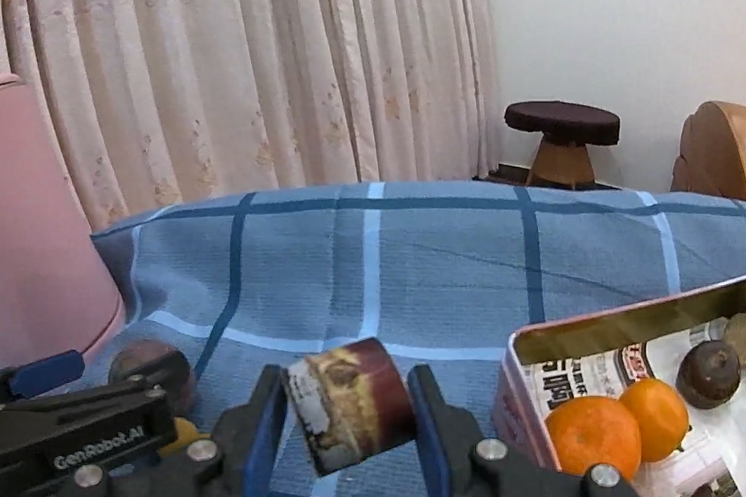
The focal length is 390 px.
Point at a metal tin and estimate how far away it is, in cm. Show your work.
Pixel: (350, 399)
Edges: (300, 421), (403, 383)
Size in the image = sqrt((403 - 300)^2 + (421 - 383)^2) = 110 px
Real size ≈ 2.8 cm
Depth = focal length * real size / size in the image = 390 * 2.8 / 110 = 9.9 cm
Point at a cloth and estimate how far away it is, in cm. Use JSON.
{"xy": [438, 269], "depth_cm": 24.3}
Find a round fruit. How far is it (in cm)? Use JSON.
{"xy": [590, 431], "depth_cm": 11.8}
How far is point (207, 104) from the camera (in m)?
1.023
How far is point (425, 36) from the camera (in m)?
1.625
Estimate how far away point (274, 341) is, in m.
0.251
